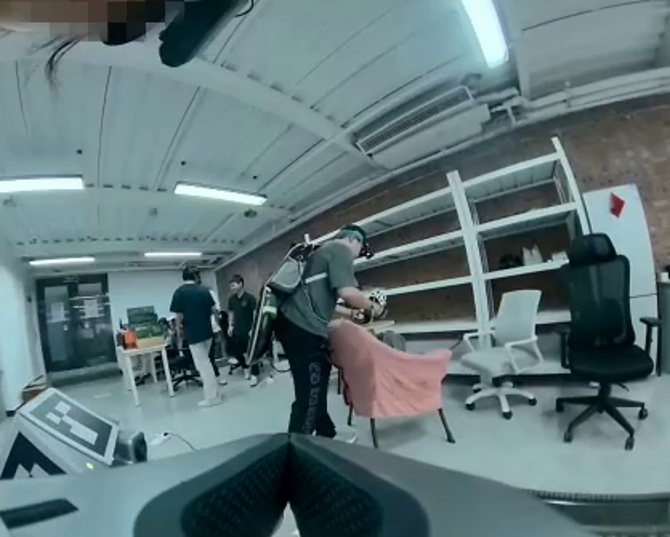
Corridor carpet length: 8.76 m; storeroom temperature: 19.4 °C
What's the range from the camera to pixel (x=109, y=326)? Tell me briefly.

Close to 12ft.

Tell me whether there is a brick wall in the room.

Yes, there is.

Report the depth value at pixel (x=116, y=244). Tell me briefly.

Looks like 11ft.

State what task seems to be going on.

Someone is bending over and handling a rounded, light-and-dark object.

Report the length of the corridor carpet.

8.76 m

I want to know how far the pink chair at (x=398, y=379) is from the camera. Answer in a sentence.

It's roughly 4ft from the lens.

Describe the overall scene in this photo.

The photo shows an indoor room with a white ceiling, bright strip lights and a brick wall lined with white shelving. A person wearing a cap and a backpack leans over near a pink chair, with a white office chair and a black office chair to the right. Other people stand near a table in the background on the left.

